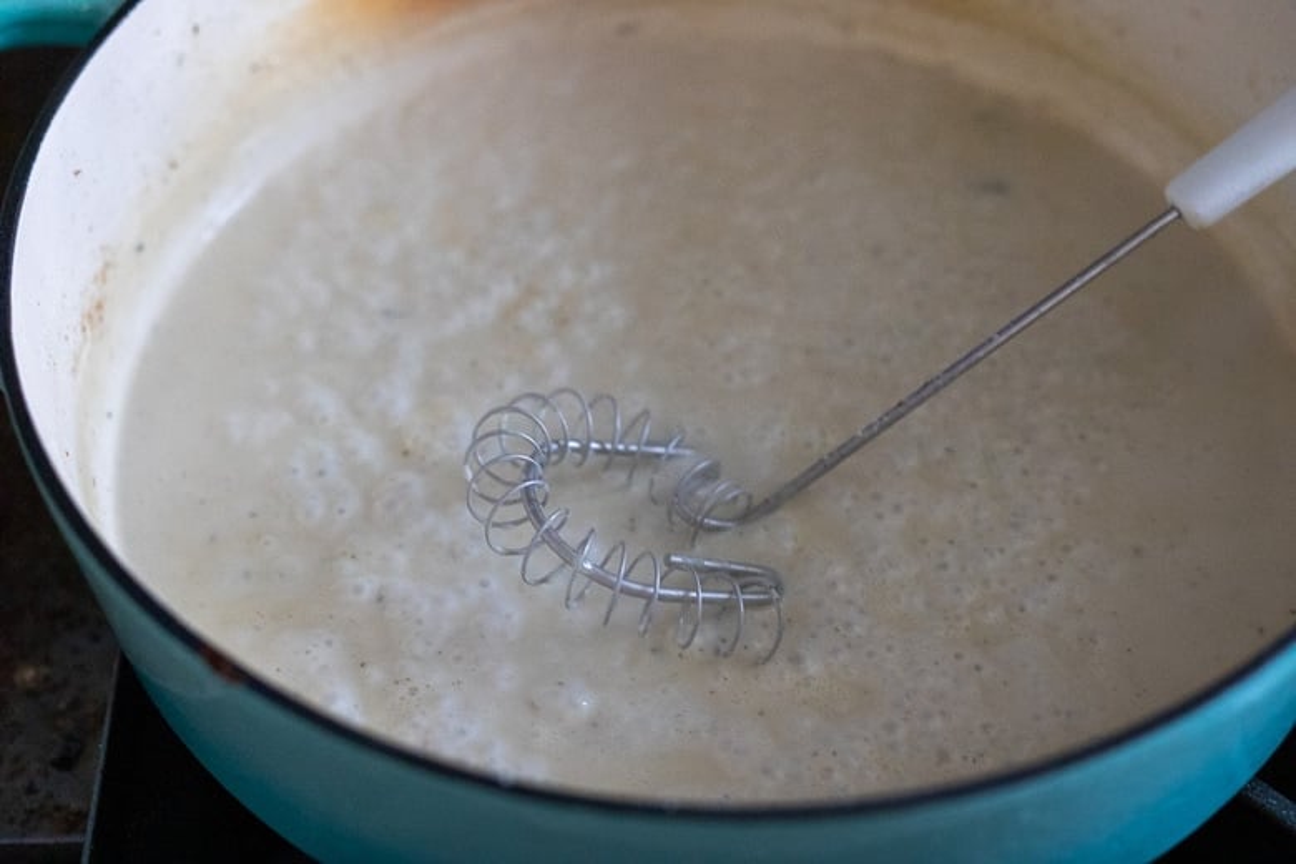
(1) Which of these is closer to the viewer: point (819, 163) or the coil whisk at (589, 555)?
Solution: The coil whisk at (589, 555)
(2) Compute the norm of the vector from point (819, 163) to the coil whisk at (589, 555).
Solution: Approx. 12.1 cm
(3) In this picture, how far from the camera is point (397, 276)?
Solution: Approx. 50.2 cm
(4) Depth to point (356, 552), please.
Solution: Approx. 45.4 cm
(5) i need the depth for point (201, 368)
Solution: Approx. 48.7 cm
